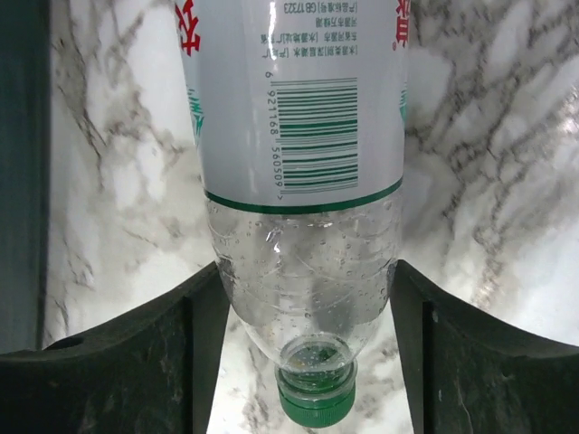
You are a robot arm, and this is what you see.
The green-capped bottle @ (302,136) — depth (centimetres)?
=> 9.2 centimetres
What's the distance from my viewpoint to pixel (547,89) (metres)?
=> 0.125 metres
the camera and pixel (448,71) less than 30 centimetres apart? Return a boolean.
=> true
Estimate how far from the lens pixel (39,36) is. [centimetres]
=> 17.3 centimetres
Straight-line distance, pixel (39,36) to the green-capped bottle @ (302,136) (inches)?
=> 5.7 inches
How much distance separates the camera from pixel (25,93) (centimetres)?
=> 17.6 centimetres
